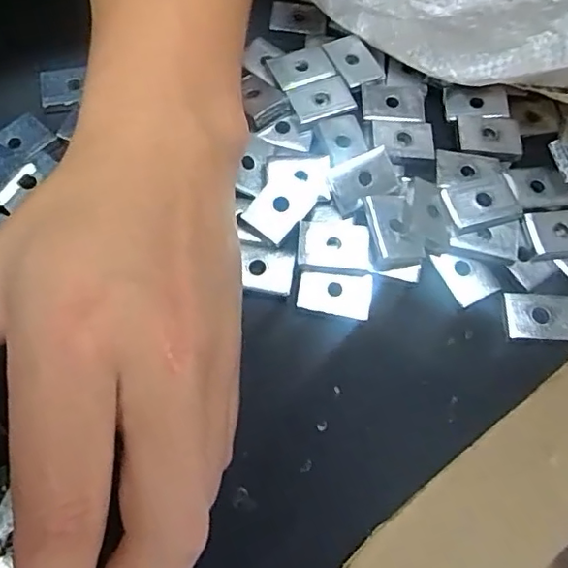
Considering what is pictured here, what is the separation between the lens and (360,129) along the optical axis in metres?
0.243

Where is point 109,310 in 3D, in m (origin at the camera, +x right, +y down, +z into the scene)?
(-0.042, 0.006, 0.139)

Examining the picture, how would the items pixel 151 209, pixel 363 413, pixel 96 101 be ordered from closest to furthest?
pixel 151 209
pixel 96 101
pixel 363 413

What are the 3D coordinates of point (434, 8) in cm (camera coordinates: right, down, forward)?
(6.1, -11.1, 22.1)

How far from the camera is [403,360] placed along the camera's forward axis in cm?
21.7

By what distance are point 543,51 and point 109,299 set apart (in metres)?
0.194

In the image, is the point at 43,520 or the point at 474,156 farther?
the point at 474,156

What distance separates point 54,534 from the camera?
0.129 m

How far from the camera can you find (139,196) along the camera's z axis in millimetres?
164

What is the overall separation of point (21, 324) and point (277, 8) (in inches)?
8.29

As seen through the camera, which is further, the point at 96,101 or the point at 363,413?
the point at 363,413

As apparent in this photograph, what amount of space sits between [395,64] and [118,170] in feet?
0.511

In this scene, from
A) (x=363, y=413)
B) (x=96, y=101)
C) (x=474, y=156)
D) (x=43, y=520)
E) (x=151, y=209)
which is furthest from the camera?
(x=474, y=156)

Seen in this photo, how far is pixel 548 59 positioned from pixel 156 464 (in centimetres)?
20.6

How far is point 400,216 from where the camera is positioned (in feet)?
0.738

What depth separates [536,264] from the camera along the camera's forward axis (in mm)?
229

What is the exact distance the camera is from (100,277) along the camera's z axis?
143 millimetres

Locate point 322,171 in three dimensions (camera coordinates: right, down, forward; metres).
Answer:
(0.016, -0.047, 0.233)

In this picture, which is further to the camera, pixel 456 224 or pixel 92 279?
pixel 456 224

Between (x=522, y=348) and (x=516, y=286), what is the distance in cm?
2.5

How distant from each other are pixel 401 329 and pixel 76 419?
129mm

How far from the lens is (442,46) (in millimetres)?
242

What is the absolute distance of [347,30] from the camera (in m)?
0.261
